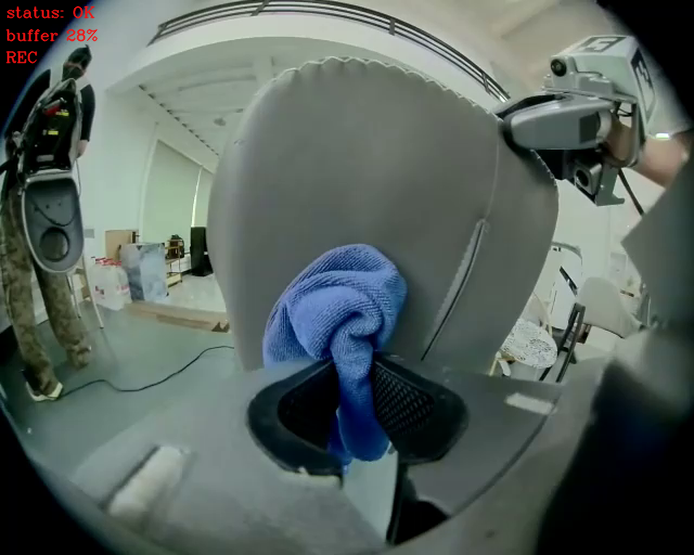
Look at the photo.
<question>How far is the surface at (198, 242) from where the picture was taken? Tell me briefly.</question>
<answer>Roughly 2.65 m from the viewpoint.</answer>
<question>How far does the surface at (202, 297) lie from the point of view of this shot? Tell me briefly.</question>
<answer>The depth is 1.97 m.</answer>
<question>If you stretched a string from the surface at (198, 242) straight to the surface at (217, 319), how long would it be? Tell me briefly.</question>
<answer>Somewhere around 2.51 m.</answer>
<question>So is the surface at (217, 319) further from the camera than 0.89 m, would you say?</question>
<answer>yep</answer>
